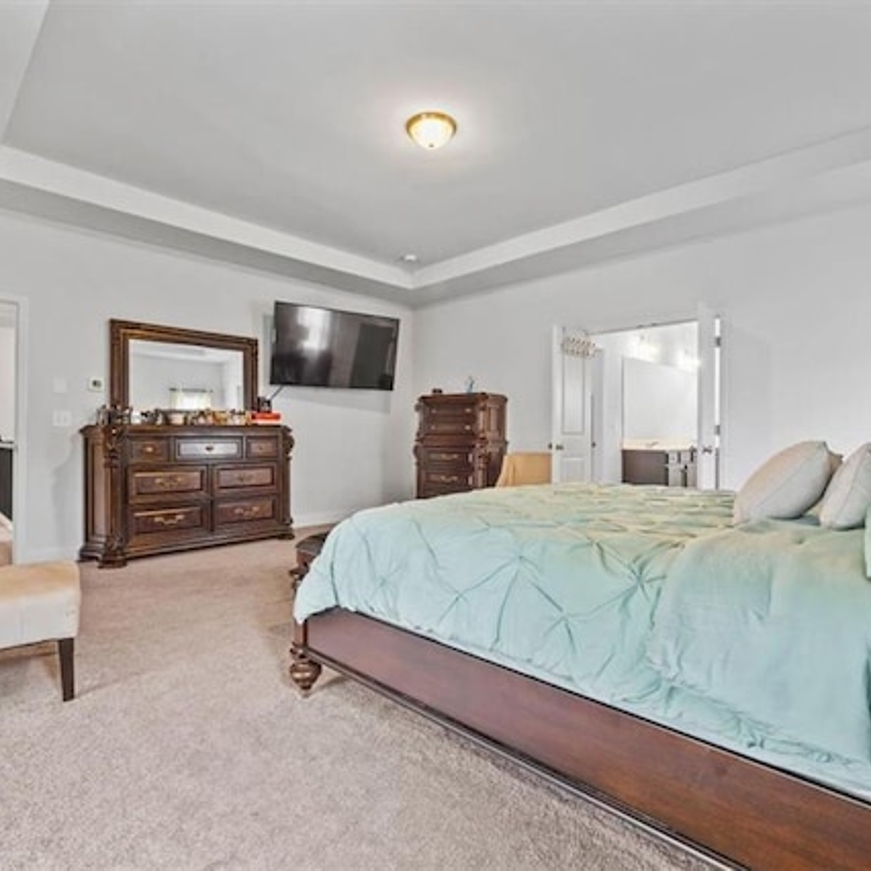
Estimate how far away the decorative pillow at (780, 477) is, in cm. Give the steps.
Edge pixels: (733, 523), (827, 444)
Actual size ~ 39.9 cm
Size in pixels = sqrt((827 - 733)**2 + (523 - 444)**2) = 123 px
Focal length ~ 590 px
Distance from the camera = focal length * actual size / size in pixels = 590 * 39.9 / 123 = 191.4 cm
